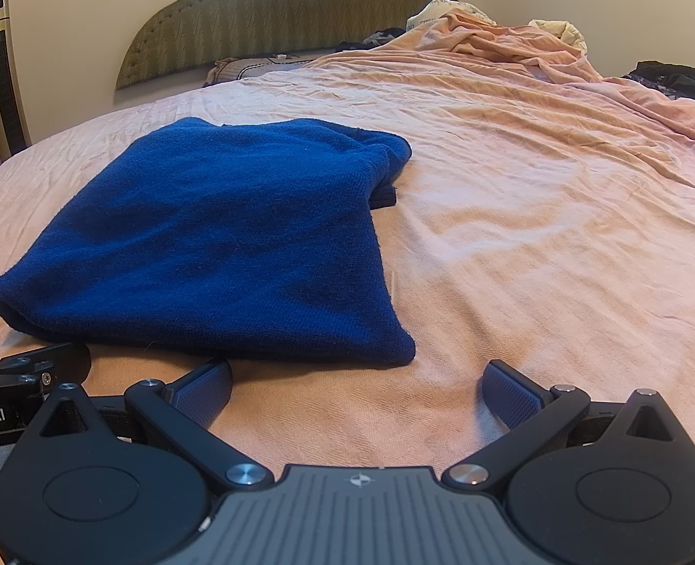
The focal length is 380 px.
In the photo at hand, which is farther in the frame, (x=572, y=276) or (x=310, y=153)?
(x=310, y=153)

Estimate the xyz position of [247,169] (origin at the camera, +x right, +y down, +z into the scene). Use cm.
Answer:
(-6.2, -7.0, 22.2)

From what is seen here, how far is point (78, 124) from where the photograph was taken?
3.715 ft

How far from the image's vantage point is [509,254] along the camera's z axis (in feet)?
0.66

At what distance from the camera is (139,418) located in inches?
2.78

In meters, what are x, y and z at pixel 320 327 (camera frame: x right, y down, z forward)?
(-0.010, 0.017, 0.145)

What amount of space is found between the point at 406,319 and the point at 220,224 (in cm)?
10.6

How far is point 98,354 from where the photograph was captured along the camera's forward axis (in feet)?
0.48

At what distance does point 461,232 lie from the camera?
21.9 centimetres

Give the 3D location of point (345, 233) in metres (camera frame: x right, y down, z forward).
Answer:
(-0.001, -0.023, 0.176)

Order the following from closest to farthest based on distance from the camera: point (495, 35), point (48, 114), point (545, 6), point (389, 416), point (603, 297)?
1. point (389, 416)
2. point (603, 297)
3. point (495, 35)
4. point (48, 114)
5. point (545, 6)

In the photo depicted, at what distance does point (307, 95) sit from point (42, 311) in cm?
49.5

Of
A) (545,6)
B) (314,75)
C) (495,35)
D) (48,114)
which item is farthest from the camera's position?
(545,6)

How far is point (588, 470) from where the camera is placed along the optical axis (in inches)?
2.03

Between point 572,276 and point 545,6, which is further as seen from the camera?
point 545,6

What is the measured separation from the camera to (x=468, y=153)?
1.088 ft

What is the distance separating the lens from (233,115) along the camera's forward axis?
17.80 inches

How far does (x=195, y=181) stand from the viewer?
21.7 centimetres

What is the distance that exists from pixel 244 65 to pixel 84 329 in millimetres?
1340

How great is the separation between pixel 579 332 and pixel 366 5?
1.95m

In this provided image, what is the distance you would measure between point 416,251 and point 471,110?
32.3cm

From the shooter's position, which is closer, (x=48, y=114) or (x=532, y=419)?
(x=532, y=419)

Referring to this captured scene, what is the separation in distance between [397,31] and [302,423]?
4.844 ft
